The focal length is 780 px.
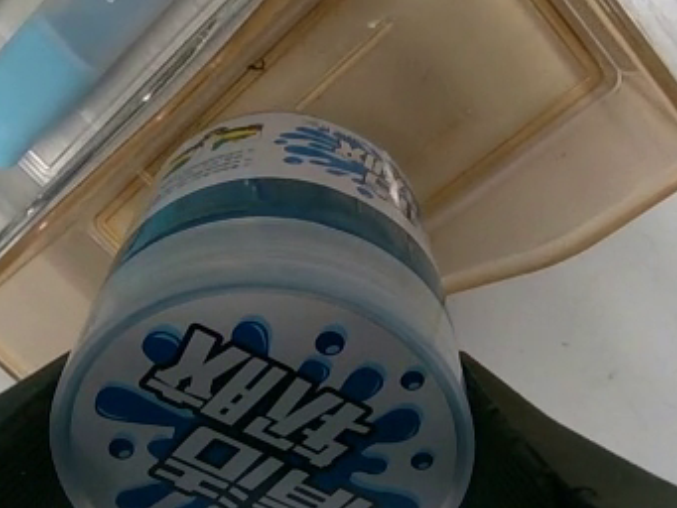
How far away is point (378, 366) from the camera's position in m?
0.108

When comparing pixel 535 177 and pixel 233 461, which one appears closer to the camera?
pixel 233 461

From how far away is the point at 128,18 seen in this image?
0.656 feet

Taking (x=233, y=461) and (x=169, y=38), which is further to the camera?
(x=169, y=38)

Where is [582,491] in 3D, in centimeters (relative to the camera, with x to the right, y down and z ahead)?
(2.6, 2.5, 8.2)

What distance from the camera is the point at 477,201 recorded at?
0.226m

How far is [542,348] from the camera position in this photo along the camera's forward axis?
24.3 centimetres

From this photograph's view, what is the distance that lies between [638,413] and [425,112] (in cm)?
11.9

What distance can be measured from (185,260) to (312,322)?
20 mm

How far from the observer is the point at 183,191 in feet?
0.441

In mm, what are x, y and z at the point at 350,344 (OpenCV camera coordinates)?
(2, 12, 106)

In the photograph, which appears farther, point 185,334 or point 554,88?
point 554,88

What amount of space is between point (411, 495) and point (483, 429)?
0.016 meters

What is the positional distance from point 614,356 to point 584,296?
0.91 inches

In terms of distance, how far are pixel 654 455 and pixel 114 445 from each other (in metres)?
0.200

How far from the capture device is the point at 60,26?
0.656ft

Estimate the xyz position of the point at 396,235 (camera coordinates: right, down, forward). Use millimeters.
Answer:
(9, -3, 127)

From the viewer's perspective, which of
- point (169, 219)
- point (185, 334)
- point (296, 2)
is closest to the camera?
point (185, 334)

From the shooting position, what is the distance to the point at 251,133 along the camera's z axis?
0.152m

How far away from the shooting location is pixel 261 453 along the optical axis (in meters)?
0.115

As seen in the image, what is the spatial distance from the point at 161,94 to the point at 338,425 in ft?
0.332

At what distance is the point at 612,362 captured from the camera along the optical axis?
24.2cm

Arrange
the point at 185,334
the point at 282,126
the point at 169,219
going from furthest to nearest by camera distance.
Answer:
the point at 282,126, the point at 169,219, the point at 185,334
